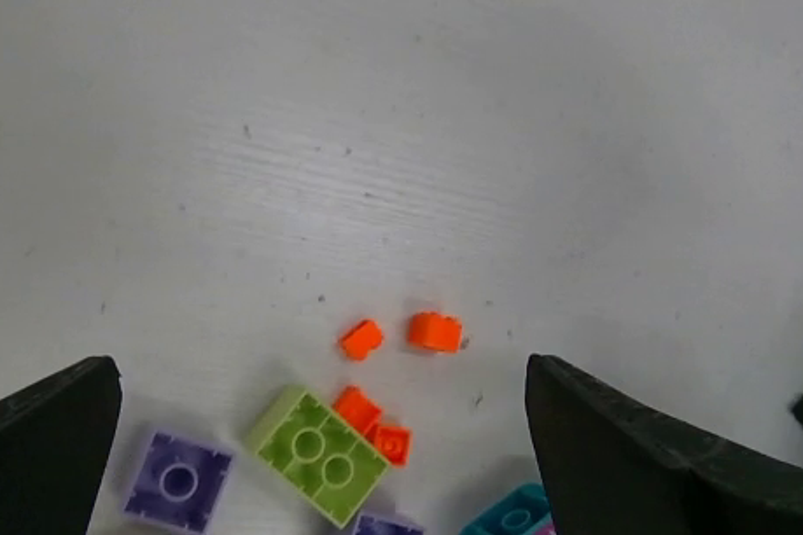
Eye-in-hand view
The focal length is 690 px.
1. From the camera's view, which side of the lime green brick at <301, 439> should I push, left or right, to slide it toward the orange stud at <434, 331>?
left
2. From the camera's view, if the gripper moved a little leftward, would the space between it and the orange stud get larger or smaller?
larger
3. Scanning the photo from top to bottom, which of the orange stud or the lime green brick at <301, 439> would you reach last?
the lime green brick
